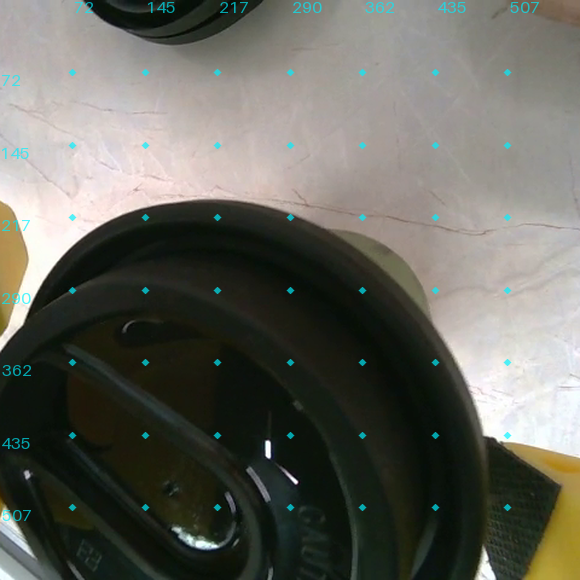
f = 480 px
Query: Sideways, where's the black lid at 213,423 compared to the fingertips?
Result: 4 mm to the left
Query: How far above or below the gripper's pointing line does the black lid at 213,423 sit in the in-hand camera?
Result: 21 mm up
